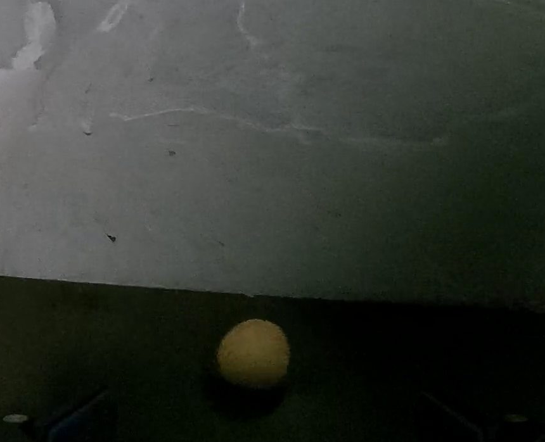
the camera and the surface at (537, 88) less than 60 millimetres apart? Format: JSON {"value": false}
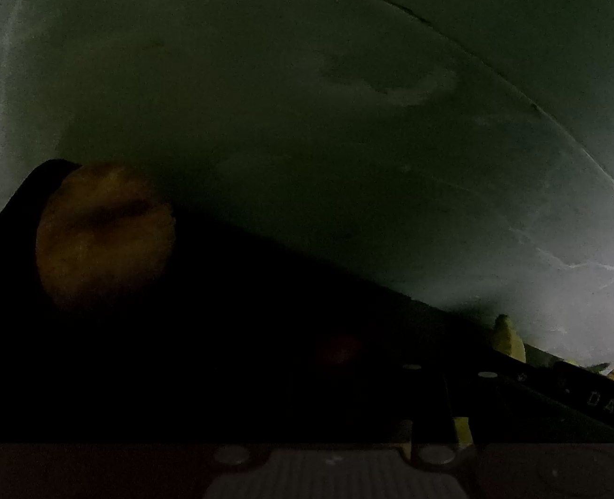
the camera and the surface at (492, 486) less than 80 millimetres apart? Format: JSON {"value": true}
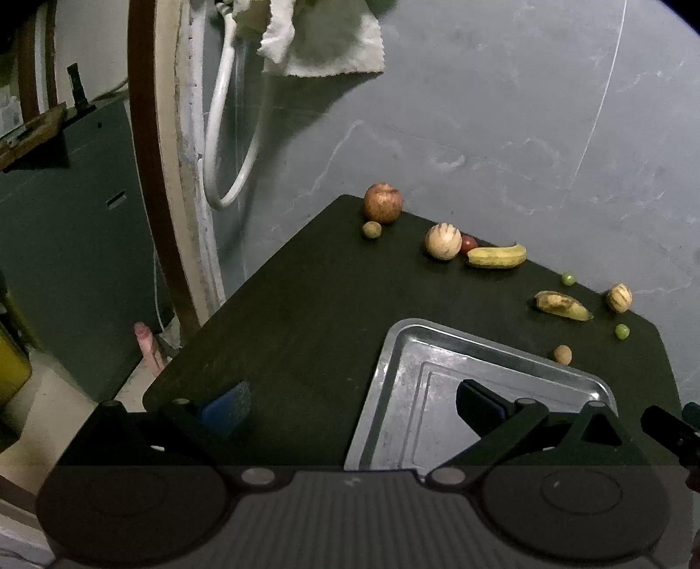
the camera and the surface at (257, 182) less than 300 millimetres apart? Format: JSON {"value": false}
